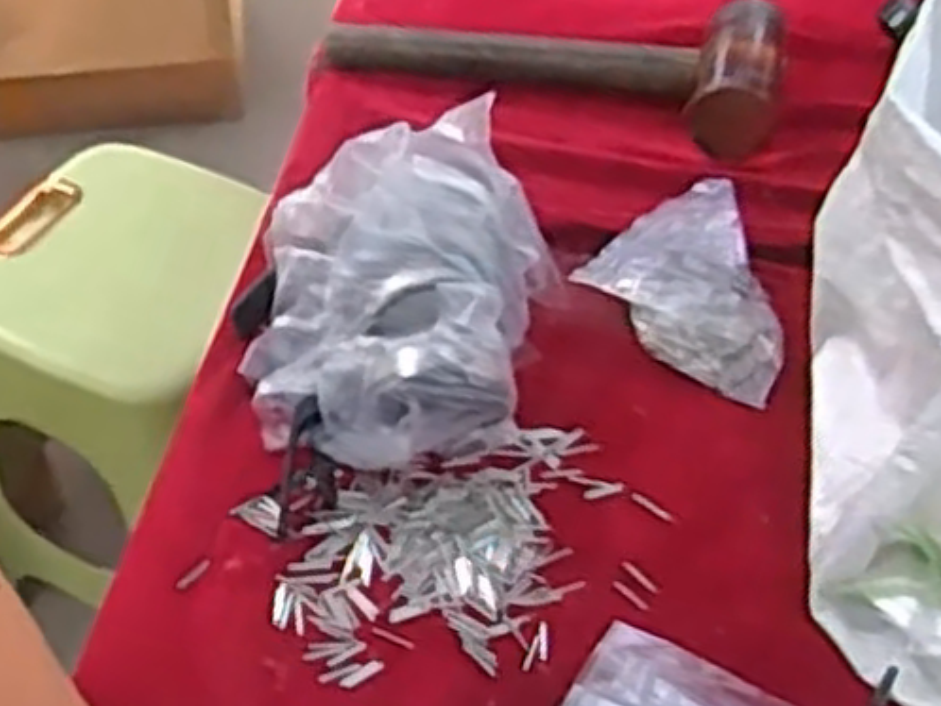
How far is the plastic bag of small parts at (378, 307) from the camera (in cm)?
64.9
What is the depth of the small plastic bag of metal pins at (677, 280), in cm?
69.6
